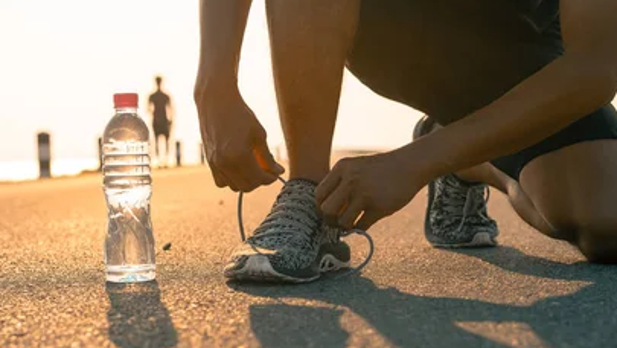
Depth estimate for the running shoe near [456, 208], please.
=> Approx. 193.3 cm.
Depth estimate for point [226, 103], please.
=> Approx. 152.0 cm.
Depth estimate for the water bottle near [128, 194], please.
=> Approx. 178.1 cm.
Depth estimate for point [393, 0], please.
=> Approx. 184.3 cm.
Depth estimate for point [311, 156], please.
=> Approx. 157.5 cm.
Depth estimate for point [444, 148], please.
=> Approx. 144.3 cm.
